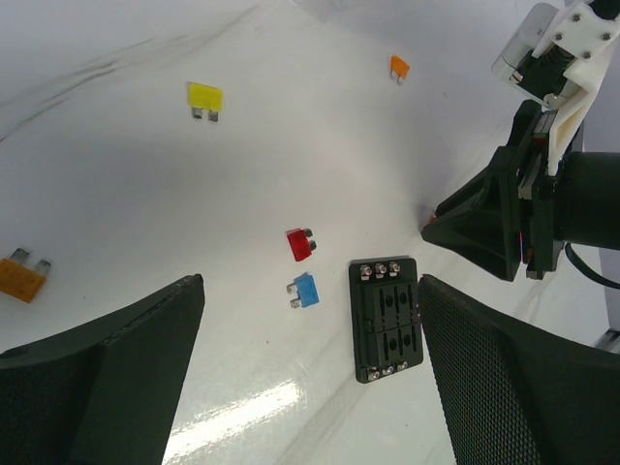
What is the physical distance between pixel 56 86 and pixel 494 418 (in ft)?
0.70

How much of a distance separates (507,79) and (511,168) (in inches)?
1.84

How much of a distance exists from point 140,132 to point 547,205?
0.732ft

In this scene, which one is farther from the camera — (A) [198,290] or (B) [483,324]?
(A) [198,290]

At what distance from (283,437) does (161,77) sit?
0.22m

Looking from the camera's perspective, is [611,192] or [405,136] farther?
[405,136]

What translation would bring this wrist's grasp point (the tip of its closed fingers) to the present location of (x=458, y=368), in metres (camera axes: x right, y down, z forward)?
(0.047, 0.019, -0.046)

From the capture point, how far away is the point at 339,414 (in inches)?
10.21

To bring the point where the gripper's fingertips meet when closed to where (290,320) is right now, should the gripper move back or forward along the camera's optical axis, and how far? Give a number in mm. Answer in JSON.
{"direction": "forward", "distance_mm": 92}

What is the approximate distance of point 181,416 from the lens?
19.8cm

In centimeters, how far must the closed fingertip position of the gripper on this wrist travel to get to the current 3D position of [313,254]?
10.7

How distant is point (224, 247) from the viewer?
21.9 cm

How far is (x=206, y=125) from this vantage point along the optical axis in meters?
0.22

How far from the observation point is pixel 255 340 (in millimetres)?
227

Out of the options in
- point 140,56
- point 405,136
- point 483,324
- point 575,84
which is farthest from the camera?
point 405,136

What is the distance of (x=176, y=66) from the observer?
0.21 m

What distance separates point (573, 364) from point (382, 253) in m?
0.24

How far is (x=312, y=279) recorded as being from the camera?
25.2 centimetres

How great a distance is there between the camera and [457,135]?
0.37 m

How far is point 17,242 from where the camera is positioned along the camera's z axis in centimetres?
16.4

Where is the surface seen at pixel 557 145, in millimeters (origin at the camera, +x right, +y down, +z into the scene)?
(132, -47, 200)

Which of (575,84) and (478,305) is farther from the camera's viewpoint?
(575,84)

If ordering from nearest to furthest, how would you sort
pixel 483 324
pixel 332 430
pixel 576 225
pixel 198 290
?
pixel 483 324, pixel 198 290, pixel 576 225, pixel 332 430

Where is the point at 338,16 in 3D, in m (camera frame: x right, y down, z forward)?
(0.022, -0.165, 0.286)

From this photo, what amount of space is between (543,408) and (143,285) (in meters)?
0.18

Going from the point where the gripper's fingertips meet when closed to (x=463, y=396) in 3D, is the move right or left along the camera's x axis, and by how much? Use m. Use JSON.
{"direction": "right", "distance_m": 0.047}

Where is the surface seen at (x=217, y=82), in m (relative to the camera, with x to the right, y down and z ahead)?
(-0.055, -0.090, 0.224)
